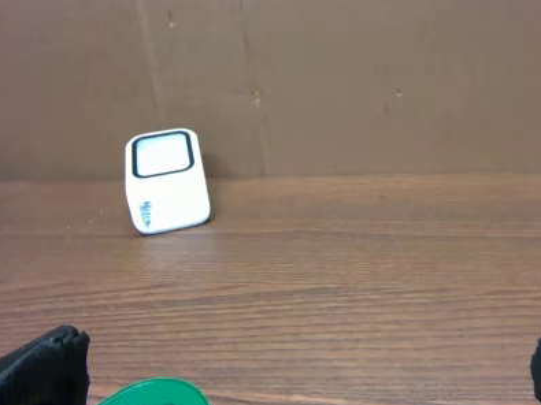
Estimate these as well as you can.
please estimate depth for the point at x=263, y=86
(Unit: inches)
About 23.6 inches.

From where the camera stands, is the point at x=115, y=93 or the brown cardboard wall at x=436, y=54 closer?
The brown cardboard wall at x=436, y=54.

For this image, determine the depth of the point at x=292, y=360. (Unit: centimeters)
About 33.9 centimeters.

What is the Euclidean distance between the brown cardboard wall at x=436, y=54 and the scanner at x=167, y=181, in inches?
About 14.1 inches.

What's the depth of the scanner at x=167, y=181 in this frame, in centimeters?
About 53.0 centimeters.

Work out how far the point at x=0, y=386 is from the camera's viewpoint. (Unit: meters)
About 0.076 meters.

